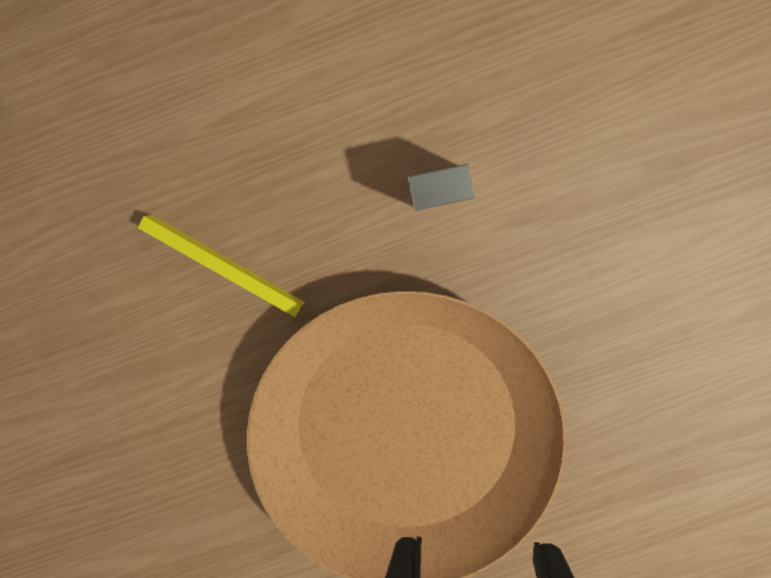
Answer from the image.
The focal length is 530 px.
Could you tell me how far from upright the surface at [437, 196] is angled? 90 deg.
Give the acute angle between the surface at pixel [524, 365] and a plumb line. 44 deg.
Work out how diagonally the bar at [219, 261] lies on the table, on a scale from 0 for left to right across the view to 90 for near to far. 30 deg.
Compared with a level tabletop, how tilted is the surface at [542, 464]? 46 deg.
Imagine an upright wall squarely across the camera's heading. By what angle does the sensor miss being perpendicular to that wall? 12 deg.
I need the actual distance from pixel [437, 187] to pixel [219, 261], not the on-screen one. 6.8 inches.
